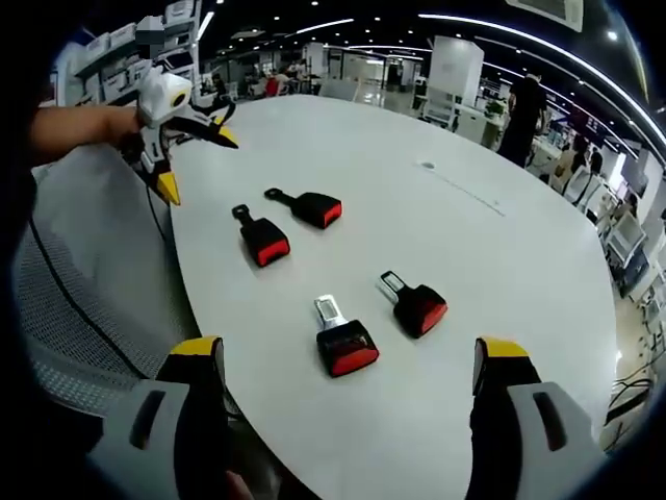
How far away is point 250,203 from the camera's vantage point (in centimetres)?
39.9

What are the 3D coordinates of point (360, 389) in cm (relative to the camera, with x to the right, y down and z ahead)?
(2.1, 13.9, 19.0)

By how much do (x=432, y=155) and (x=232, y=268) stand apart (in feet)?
2.339

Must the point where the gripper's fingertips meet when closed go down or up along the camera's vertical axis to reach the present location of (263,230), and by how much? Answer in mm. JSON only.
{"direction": "up", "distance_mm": 89}

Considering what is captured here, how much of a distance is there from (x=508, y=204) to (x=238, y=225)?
0.703m

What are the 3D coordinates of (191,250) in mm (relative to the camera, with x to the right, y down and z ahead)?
(-240, 1, 303)

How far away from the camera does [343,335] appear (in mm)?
207

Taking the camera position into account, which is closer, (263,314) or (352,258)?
(263,314)

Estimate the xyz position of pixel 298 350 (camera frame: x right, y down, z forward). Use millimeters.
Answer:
(-44, 107, 216)

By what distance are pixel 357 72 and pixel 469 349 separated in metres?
5.472

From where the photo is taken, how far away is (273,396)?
0.177 m

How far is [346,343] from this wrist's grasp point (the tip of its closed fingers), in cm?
8.1

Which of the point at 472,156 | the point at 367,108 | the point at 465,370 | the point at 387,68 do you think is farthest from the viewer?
the point at 387,68

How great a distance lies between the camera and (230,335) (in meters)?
0.218

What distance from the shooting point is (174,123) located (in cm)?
22.3

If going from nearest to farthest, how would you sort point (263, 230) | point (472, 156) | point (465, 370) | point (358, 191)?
point (465, 370)
point (263, 230)
point (358, 191)
point (472, 156)

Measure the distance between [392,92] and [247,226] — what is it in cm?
534.3

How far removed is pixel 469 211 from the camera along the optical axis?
443mm

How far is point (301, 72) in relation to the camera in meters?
3.491

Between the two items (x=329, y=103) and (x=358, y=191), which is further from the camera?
(x=329, y=103)

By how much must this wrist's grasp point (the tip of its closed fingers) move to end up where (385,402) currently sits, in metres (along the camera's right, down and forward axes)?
(0.042, 0.090, 0.054)

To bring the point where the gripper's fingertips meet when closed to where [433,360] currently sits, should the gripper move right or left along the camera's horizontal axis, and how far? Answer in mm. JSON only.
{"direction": "right", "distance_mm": 102}

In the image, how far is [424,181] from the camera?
52.3 cm

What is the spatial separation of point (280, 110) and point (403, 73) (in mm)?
4553

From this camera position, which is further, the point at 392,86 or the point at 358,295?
the point at 392,86

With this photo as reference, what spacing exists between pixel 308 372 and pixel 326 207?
0.785 ft

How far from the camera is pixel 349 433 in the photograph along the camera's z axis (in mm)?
155
